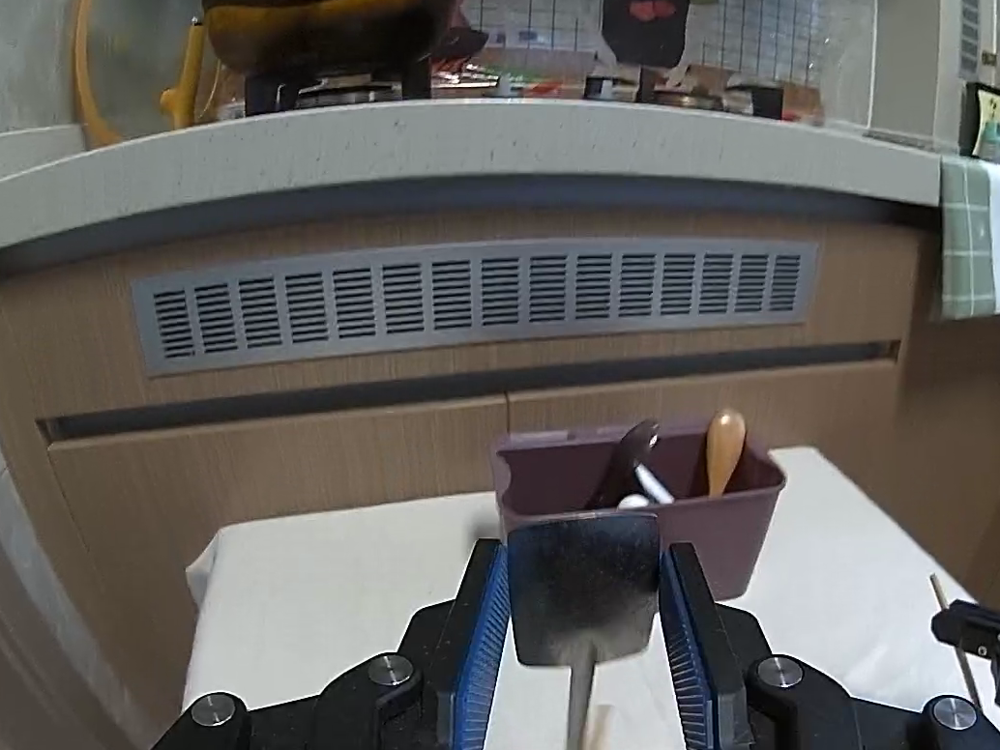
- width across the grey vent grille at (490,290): 77mm
